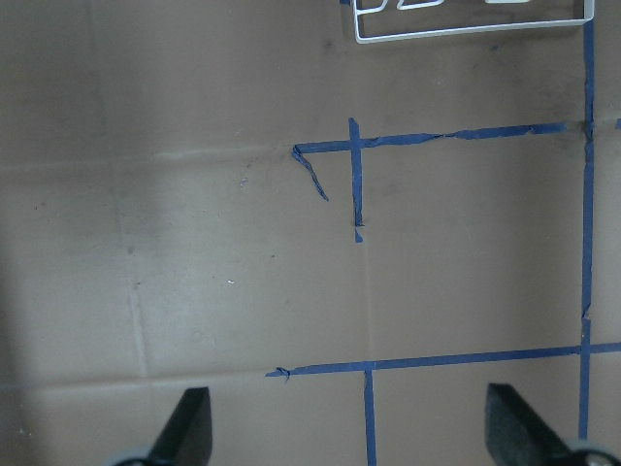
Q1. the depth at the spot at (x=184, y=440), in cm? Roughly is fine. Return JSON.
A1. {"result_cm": 12}

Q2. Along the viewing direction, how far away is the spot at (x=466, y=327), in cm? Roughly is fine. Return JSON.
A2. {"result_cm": 49}

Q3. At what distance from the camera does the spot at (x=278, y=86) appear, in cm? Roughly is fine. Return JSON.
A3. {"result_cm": 46}

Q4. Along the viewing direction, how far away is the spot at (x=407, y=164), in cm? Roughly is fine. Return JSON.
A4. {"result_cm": 47}

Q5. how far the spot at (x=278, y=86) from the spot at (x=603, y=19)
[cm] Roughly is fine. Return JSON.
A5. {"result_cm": 33}

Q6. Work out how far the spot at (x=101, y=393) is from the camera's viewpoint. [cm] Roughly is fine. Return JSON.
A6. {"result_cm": 51}

